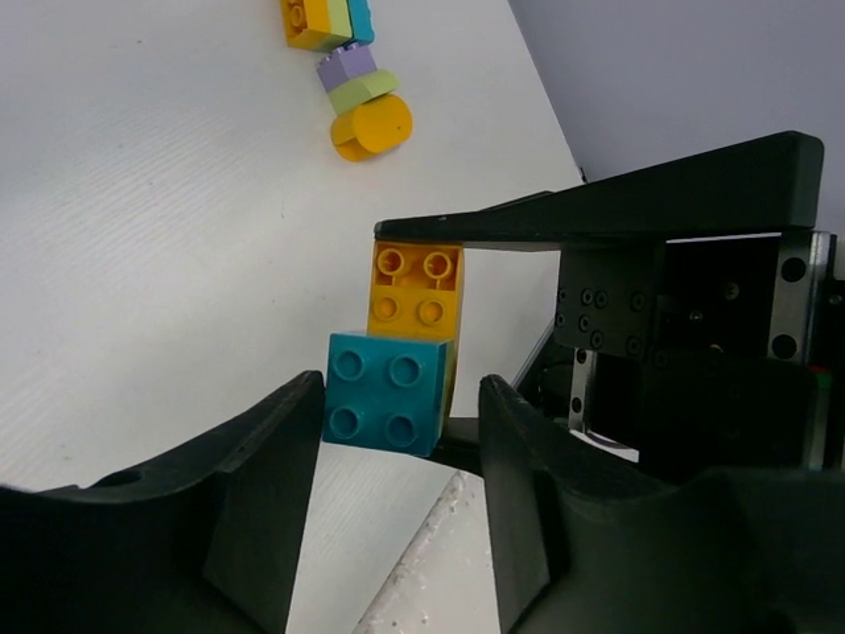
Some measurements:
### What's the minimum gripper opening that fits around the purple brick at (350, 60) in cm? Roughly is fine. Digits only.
2

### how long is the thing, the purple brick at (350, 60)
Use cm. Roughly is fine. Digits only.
4

